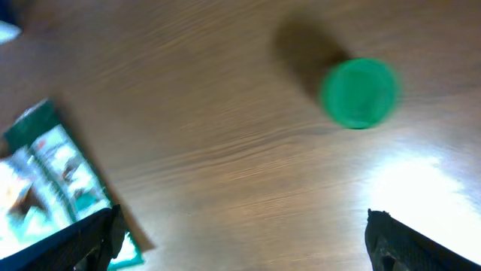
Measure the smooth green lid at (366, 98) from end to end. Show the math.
Physical size ≈ 6.6 cm
Endpoints: (335, 67), (385, 117)
Size in the image = √((385 − 335)² + (117 − 67)²) = 71 px
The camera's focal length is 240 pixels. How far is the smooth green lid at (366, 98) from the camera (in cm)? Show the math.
Depth = focal length × physical size ÷ size in the image = 240 × 6.6 ÷ 71 = 22.3 cm
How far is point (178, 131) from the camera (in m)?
0.353
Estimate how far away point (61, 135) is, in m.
0.372
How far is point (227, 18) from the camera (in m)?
0.304
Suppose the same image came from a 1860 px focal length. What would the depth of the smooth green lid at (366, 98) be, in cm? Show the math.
Depth = focal length × physical size ÷ size in the image = 1860 × 6.6 ÷ 71 = 172.9 cm
